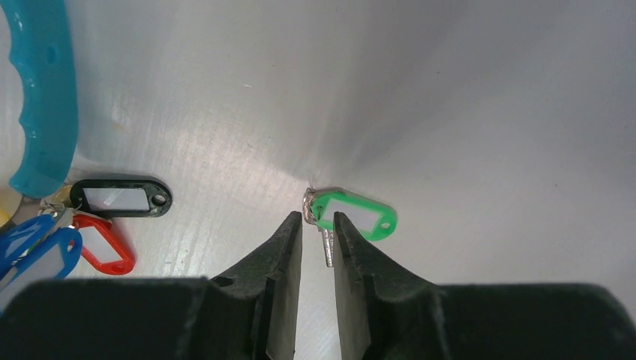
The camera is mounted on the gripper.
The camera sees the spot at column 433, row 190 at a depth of 17.2 centimeters.
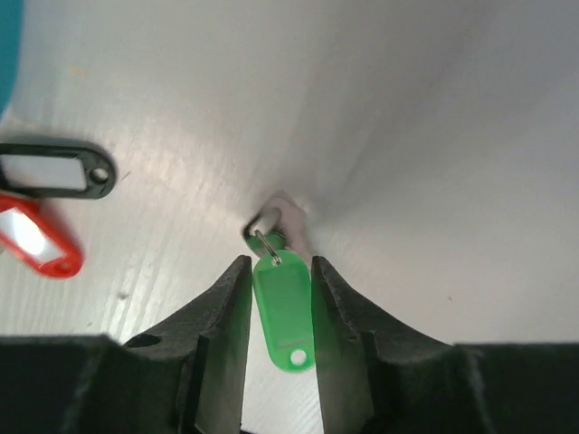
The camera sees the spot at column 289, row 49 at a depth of 13.0 centimeters.
